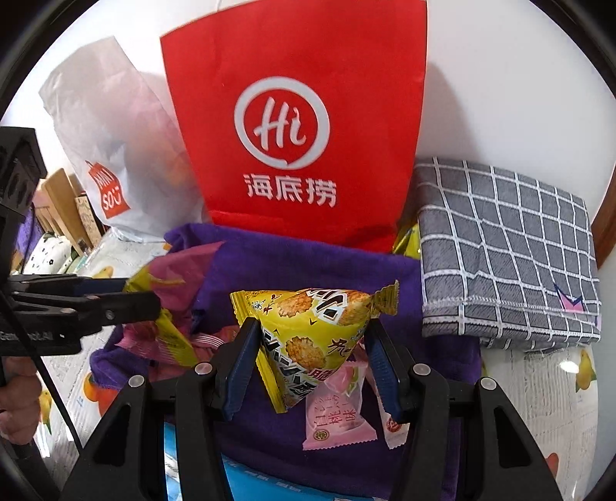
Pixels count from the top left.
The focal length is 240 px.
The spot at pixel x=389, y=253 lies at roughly 25 centimetres from the camera.
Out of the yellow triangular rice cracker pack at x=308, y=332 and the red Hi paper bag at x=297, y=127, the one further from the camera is the red Hi paper bag.
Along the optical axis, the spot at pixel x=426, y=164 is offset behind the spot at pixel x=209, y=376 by 19 centimetres.
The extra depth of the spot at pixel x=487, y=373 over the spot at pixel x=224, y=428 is 2 centimetres.
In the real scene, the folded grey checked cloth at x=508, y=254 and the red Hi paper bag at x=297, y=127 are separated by 25 centimetres, point to point.
